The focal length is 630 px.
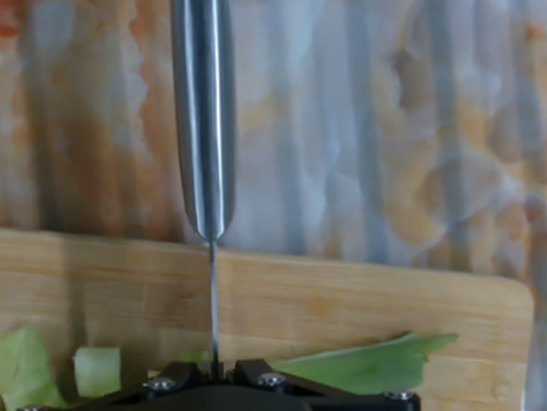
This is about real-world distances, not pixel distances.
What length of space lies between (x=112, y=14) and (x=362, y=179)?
0.146 metres

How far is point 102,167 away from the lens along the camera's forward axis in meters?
0.302

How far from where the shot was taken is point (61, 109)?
299 millimetres

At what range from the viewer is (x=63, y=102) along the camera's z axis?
29.9cm

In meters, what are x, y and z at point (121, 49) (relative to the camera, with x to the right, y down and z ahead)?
(-0.073, -0.076, 0.300)

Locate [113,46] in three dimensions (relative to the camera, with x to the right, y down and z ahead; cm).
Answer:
(-7.7, -7.7, 30.0)

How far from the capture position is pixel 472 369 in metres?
0.306

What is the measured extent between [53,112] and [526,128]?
231 millimetres

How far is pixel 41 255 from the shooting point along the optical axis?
0.937 feet

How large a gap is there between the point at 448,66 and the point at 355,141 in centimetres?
5.8

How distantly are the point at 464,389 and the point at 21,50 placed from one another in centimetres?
26.6

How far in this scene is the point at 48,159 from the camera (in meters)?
0.299

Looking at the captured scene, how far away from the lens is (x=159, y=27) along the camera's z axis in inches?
11.87

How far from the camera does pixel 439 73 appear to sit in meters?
0.315

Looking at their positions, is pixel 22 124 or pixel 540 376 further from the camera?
pixel 540 376

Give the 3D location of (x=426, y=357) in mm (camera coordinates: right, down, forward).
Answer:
(72, 71, 303)

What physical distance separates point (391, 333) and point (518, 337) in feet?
0.196

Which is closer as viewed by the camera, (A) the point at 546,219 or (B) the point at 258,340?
(B) the point at 258,340

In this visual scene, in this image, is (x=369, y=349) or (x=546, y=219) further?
(x=546, y=219)

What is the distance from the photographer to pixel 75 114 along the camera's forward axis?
0.300 meters

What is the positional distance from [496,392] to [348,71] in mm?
168
